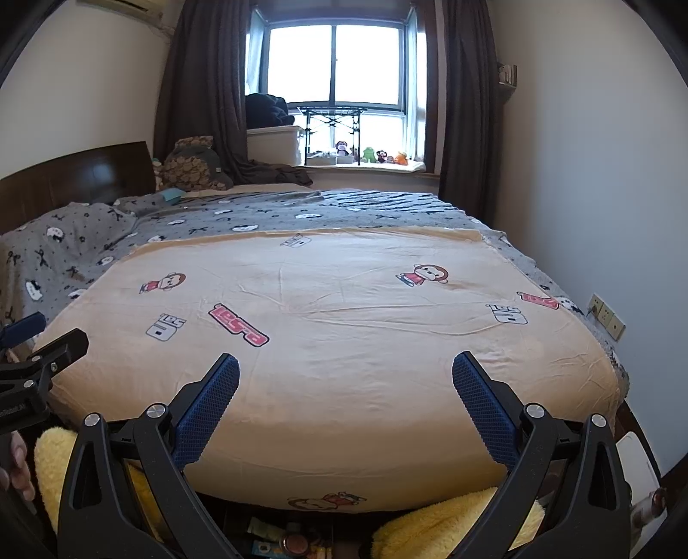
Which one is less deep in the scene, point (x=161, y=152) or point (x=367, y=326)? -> Point (x=367, y=326).
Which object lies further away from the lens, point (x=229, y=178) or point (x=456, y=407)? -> Point (x=229, y=178).
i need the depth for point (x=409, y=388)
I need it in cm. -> 28.7 centimeters.
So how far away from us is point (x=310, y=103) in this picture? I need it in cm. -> 210.5 centimeters.
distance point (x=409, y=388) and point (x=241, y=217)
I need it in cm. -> 89.0 centimeters.
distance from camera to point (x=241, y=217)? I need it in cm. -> 94.4 centimeters.
